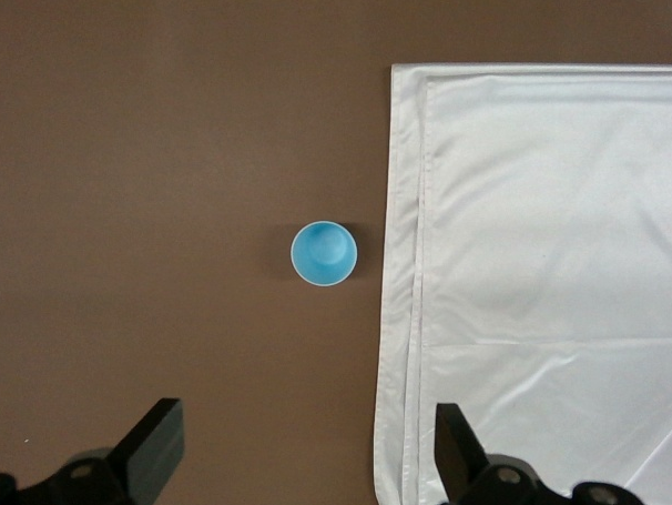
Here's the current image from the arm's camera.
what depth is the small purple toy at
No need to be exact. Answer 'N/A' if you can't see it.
N/A
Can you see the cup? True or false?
True.
